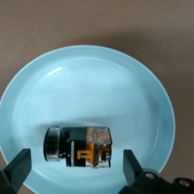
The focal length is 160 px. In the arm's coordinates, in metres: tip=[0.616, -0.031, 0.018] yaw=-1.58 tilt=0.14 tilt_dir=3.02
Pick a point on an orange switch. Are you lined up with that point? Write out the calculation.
Orange switch: at (79, 147)
Spot straight below the gripper: (77, 158)
Error right in the picture ≈ 0.004 m
Error up in the picture ≈ 0.019 m
Picture right, in the arm's axes = (cos(yaw), sin(yaw)) = (cos(-1.58), sin(-1.58)) = (-0.009, -1.000)
Picture up, in the arm's axes = (-sin(yaw), cos(yaw)) = (1.000, -0.009)
Move = error right × picture right + error up × picture up = 0.004 × (-0.009, -1.000) + 0.019 × (1.000, -0.009) = (0.019, -0.004) m
New position = tip + move = (0.616, -0.031) + (0.019, -0.004) = (0.635, -0.035) m
Distance to move = √(0.019² + (-0.004)²) = 0.019 m
Lined up (within 0.02 m)? 0.019 < 0.02, so yes
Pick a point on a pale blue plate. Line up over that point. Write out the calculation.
Pale blue plate: at (29, 93)
Spot straight below the gripper: (77, 158)
Error right in the picture ≈ -0.049 m
Error up in the picture ≈ 0.068 m
Picture right, in the arm's axes = (cos(yaw), sin(yaw)) = (cos(-1.58), sin(-1.58)) = (-0.009, -1.000)
Picture up, in the arm's axes = (-sin(yaw), cos(yaw)) = (1.000, -0.009)
Move = error right × picture right + error up × picture up = -0.049 × (-0.009, -1.000) + 0.068 × (1.000, -0.009) = (0.068, 0.048) m
New position = tip + move = (0.616, -0.031) + (0.068, 0.048) = (0.684, 0.017) m
Distance to move = √(0.068² + 0.048²) = 0.083 m
Lined up before the move (within 0.02 m)? 0.083 ≥ 0.02, so no
